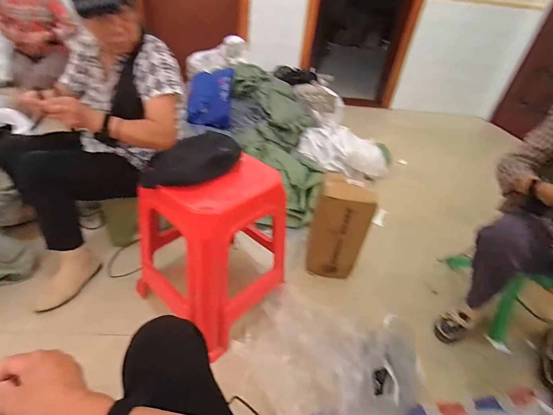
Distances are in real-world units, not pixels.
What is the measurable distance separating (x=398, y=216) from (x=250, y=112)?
1.115 metres

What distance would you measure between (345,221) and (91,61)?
1.009 meters

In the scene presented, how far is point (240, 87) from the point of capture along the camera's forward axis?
215.5cm

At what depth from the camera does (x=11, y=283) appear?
995 mm

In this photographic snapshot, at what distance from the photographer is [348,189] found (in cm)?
103.7

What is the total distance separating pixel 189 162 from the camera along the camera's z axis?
734 mm

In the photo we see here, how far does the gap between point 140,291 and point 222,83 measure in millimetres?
1345

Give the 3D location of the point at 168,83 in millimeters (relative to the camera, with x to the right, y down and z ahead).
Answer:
(-332, -382, 944)

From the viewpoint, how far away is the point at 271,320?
3.316 ft

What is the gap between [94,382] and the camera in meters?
0.882

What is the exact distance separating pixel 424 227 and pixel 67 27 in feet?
8.605

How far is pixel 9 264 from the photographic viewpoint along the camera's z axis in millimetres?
1036

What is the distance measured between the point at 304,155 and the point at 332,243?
0.850 metres

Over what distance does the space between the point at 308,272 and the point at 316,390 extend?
47.3cm

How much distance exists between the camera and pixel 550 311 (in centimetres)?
98.7

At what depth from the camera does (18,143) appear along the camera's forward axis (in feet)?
3.249

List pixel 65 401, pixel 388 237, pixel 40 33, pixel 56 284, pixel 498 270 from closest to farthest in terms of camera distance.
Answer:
pixel 65 401 → pixel 498 270 → pixel 56 284 → pixel 388 237 → pixel 40 33

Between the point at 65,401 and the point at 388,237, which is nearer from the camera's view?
the point at 65,401

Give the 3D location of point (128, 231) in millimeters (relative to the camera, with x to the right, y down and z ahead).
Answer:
(-571, 91, 1178)

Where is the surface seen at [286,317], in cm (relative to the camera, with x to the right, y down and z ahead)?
(3.3, 35.6, 101.2)

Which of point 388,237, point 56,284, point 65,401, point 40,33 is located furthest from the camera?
point 40,33

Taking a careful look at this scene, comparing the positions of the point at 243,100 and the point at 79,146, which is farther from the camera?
the point at 243,100

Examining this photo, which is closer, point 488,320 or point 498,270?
point 498,270
